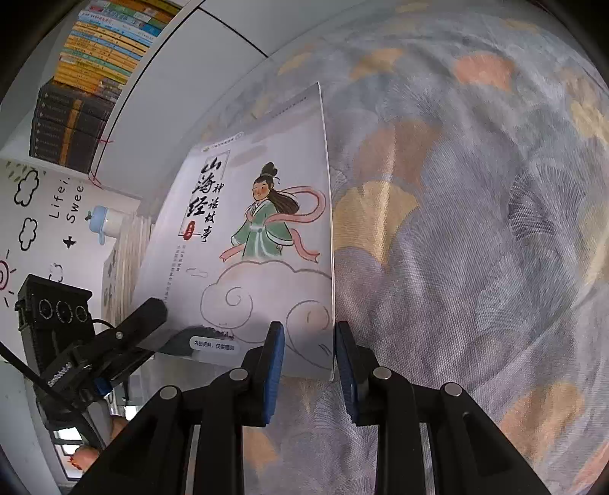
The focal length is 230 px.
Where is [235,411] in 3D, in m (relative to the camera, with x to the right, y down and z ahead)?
(-0.023, 0.046, 0.062)

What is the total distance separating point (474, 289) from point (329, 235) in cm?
8.5

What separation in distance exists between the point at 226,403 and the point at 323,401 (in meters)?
0.077

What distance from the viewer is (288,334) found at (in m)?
0.130

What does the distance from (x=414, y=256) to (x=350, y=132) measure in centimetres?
9.7

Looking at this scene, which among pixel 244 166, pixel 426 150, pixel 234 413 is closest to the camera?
pixel 234 413

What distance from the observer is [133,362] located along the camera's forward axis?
14.5 cm

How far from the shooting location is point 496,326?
80 millimetres

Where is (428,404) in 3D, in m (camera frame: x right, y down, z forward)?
(0.043, 0.048, 0.065)

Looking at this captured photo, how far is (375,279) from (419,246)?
1.13 inches

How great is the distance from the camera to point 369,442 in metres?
0.102

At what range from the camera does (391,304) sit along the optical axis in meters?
0.112

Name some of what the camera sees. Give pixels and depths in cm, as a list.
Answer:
- cloud (264, 292): 14.1 cm

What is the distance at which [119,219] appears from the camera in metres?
0.408

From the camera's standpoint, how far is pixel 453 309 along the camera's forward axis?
3.69 inches

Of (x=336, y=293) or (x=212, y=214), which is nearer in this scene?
(x=336, y=293)

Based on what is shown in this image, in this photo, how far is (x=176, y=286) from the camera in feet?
0.542

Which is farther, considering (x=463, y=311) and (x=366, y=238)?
(x=366, y=238)
